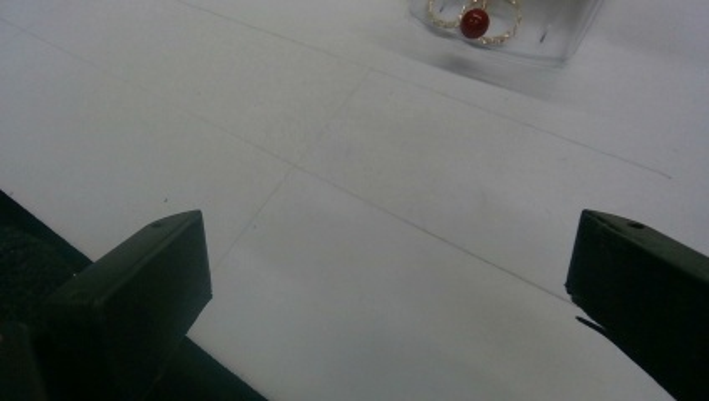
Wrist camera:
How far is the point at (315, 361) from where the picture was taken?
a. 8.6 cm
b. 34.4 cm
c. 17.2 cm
c
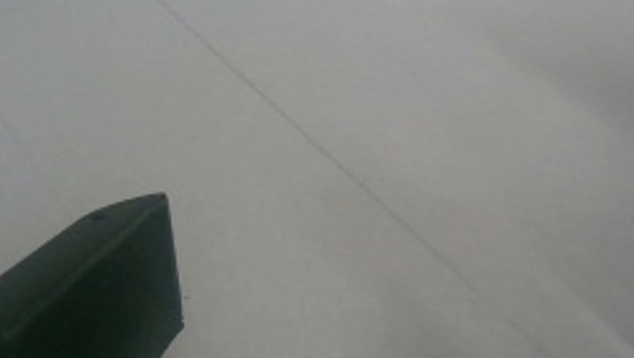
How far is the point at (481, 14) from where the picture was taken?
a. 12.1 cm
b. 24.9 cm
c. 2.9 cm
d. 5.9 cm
b
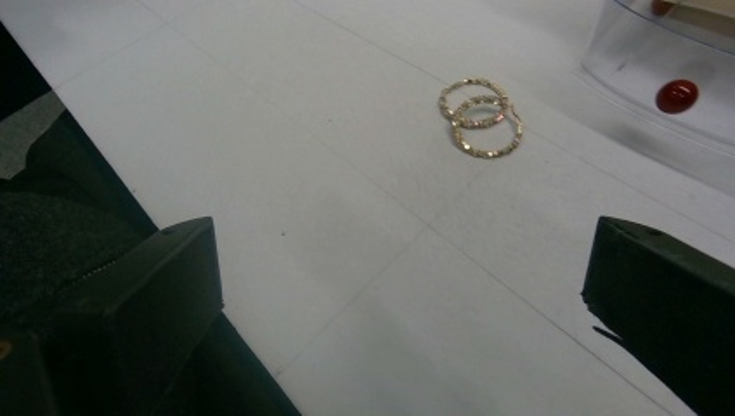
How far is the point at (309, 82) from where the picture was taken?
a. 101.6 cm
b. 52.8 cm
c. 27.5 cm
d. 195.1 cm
c
